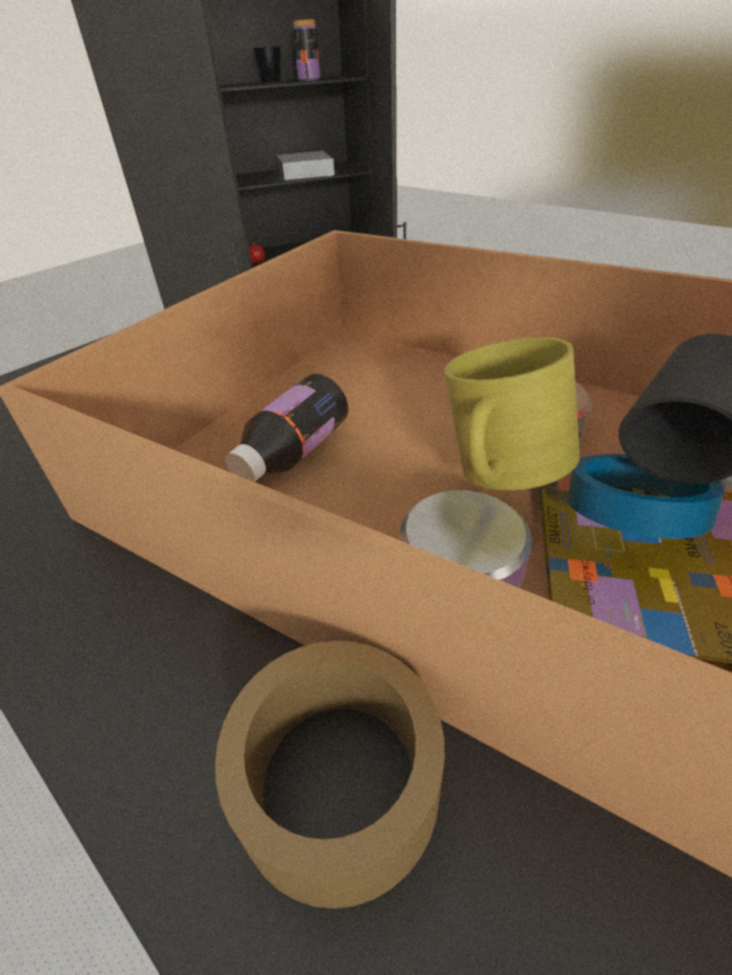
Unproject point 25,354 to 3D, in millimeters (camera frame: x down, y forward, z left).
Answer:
(-703, 2752, 1801)

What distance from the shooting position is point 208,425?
51.2cm

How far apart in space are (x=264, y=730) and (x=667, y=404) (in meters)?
0.340

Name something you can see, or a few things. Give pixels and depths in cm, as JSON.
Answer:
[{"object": "bottle", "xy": [289, 427], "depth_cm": 42.1}, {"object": "mug", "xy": [518, 413], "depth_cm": 33.2}]

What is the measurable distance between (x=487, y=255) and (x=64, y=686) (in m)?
0.504

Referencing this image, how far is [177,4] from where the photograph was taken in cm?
128.0

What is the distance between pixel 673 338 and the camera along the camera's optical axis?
0.472 m

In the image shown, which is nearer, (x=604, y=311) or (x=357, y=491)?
(x=357, y=491)

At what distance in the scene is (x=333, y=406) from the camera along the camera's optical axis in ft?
1.501

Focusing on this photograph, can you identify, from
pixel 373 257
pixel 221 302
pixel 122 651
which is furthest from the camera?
pixel 373 257

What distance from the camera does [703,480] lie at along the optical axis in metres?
0.336

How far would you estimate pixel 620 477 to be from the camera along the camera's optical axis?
15.54 inches

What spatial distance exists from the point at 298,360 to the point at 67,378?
27.6 cm

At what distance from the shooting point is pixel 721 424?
13.78 inches

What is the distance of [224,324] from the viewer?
1.605 ft

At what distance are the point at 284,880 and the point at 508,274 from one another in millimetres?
511

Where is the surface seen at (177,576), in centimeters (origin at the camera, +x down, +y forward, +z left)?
(6.3, 37.0, 13.4)

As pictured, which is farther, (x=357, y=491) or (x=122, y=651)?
(x=357, y=491)
